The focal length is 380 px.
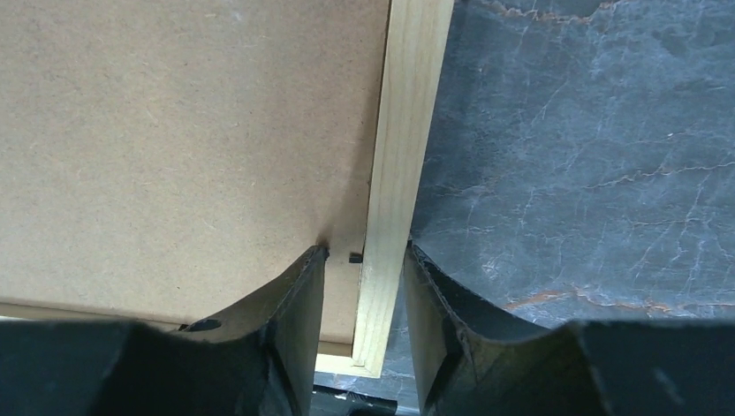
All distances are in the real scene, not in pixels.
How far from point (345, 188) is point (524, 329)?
0.279ft

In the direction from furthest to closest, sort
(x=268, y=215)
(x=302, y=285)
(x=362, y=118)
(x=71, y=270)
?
(x=71, y=270)
(x=268, y=215)
(x=362, y=118)
(x=302, y=285)

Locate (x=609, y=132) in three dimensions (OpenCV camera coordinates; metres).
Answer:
(0.079, -0.025, 0.124)

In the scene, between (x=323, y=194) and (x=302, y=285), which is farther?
(x=323, y=194)

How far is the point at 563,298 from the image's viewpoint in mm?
171

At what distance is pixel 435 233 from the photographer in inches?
6.08

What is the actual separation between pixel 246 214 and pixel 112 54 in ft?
0.222

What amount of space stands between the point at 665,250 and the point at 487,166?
84mm

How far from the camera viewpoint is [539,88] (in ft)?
0.388

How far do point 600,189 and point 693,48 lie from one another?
0.161ft

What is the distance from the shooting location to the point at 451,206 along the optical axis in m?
0.146

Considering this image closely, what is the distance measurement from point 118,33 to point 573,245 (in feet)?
0.578

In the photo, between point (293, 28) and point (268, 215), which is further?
point (268, 215)

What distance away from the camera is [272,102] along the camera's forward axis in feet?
0.407

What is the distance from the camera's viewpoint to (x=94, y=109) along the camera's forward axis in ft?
0.424

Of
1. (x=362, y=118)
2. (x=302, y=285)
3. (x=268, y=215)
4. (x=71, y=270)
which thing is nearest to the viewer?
(x=302, y=285)

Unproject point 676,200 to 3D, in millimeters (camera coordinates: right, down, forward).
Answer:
(112, -3, 137)

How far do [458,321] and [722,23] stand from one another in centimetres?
11.2

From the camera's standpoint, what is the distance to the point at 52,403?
1.16 inches

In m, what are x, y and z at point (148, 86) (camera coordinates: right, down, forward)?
(-0.071, -0.039, 0.124)

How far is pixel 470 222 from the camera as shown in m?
0.150

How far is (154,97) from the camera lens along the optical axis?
0.412 ft

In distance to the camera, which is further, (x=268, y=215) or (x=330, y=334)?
(x=330, y=334)
